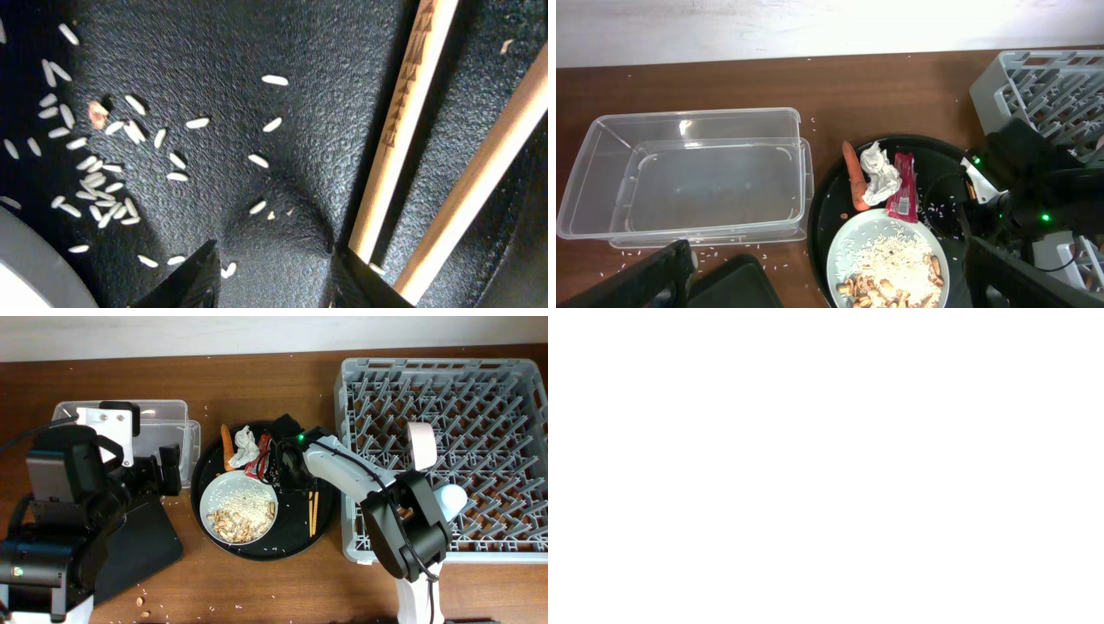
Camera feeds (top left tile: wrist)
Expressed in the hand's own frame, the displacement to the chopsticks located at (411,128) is 0.039 m to the right, 0.045 m up and 0.001 m forward.
